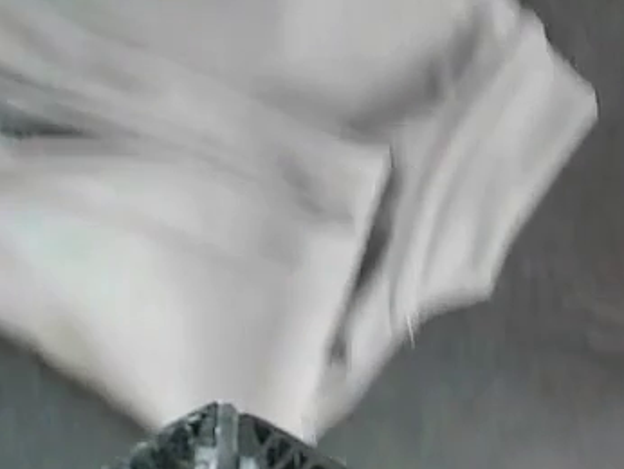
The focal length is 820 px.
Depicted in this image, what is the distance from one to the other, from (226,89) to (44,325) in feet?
0.267

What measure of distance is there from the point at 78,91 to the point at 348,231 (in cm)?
8.0

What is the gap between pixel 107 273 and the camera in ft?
0.723

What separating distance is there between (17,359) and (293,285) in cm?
8.2

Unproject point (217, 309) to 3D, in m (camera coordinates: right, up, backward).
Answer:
(-0.026, -0.021, -0.225)

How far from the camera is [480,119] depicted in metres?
0.221

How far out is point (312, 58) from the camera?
0.703 feet

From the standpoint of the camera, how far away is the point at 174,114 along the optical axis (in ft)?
0.704

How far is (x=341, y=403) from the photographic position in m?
0.237

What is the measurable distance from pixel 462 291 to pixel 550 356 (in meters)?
0.033

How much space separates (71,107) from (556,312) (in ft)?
0.472

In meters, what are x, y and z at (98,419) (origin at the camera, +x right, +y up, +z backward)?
(-0.063, -0.054, -0.234)

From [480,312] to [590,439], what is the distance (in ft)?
0.174

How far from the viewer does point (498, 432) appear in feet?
0.797

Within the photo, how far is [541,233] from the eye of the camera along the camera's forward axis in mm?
229

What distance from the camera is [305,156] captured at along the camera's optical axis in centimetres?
21.9

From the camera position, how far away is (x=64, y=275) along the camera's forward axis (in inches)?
8.62

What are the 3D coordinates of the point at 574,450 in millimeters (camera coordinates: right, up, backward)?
(78, -64, -245)
